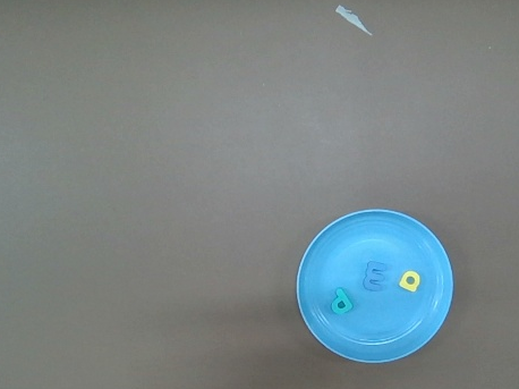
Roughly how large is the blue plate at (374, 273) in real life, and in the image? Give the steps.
Actual size ≈ 19.5 cm
Edge pixels: (297, 286), (452, 286)
Apparent size = 452 − 297 = 155 px
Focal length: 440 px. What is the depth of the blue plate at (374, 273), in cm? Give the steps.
Distance = focal length × actual size / apparent size = 440 × 19.5 / 155 = 55.4 cm
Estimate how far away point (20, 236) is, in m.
0.572
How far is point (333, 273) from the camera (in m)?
0.569
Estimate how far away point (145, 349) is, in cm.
58.9
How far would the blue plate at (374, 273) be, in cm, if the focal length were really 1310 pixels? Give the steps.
Distance = focal length × actual size / apparent size = 1310 × 19.5 / 155 = 164.8 cm
